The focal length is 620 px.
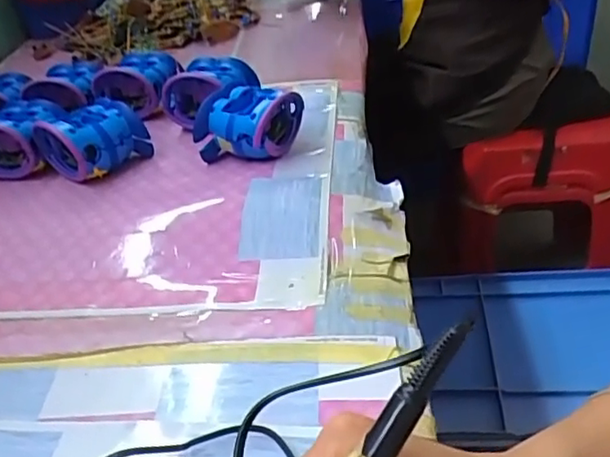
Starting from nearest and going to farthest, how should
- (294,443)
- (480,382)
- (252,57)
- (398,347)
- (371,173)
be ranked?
(294,443) < (398,347) < (371,173) < (480,382) < (252,57)

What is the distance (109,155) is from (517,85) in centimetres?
74.7

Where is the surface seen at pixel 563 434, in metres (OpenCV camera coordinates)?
(0.119, 0.095, 0.285)

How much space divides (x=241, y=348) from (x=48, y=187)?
1.017 feet

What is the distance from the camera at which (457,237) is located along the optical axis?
1.526m

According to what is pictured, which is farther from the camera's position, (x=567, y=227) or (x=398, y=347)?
(x=567, y=227)

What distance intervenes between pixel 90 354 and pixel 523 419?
557mm

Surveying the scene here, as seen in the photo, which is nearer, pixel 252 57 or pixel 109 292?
pixel 109 292

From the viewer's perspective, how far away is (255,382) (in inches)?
16.36

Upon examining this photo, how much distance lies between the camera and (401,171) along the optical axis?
4.063 ft

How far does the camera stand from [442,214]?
1.434m

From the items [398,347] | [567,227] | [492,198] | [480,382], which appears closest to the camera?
[398,347]

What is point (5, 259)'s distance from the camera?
0.552 metres

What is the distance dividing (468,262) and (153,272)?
121.6 cm

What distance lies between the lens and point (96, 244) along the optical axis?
21.48 inches

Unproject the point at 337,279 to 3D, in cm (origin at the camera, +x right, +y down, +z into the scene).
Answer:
(2.6, 4.1, 49.8)

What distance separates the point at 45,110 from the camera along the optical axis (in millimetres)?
663

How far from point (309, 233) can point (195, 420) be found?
0.194 m

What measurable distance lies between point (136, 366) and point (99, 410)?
0.041 meters

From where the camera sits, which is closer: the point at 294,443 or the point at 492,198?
the point at 294,443

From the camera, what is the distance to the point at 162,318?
480 millimetres

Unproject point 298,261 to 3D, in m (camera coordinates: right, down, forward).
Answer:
(-0.005, 0.028, 0.516)

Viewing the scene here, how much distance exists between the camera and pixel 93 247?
0.544 m
